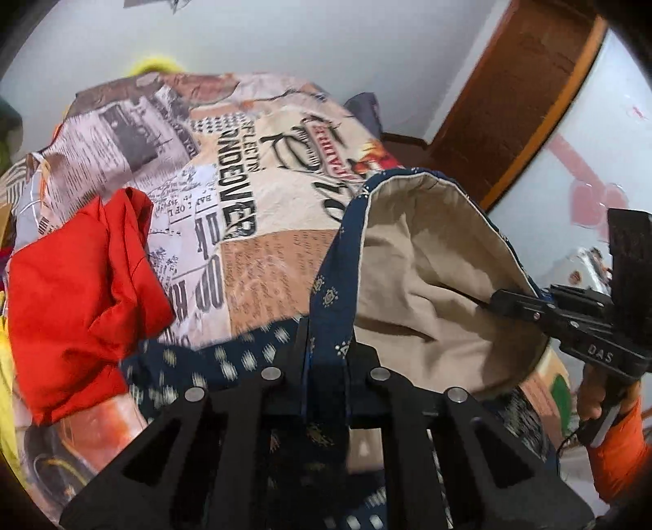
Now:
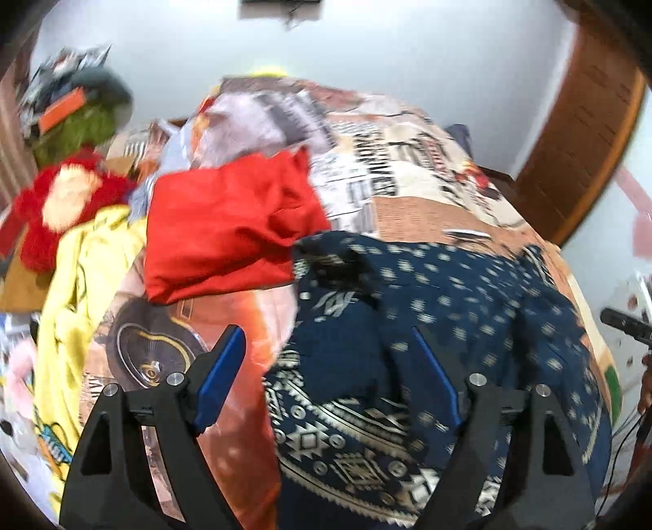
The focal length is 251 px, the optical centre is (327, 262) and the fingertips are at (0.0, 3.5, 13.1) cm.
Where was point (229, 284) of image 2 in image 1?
[90, 399]
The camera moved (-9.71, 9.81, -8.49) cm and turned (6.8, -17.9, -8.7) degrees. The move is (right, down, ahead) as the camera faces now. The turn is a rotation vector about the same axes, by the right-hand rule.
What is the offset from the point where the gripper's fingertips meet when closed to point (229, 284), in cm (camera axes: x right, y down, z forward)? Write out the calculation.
Same point in image 1: (90, 399)
Lens distortion: too large to triangulate
Depth ~ 27.4 cm
Right of the camera ~ -11.3 cm
Down from the camera ~ 2.6 cm
From the fingertips = (right, down, depth) - fingertips = (-11.3, 2.6, 27.4) - (0.0, 3.5, 13.1) = (-11.3, -0.9, 14.3) cm
Between the fingers? no
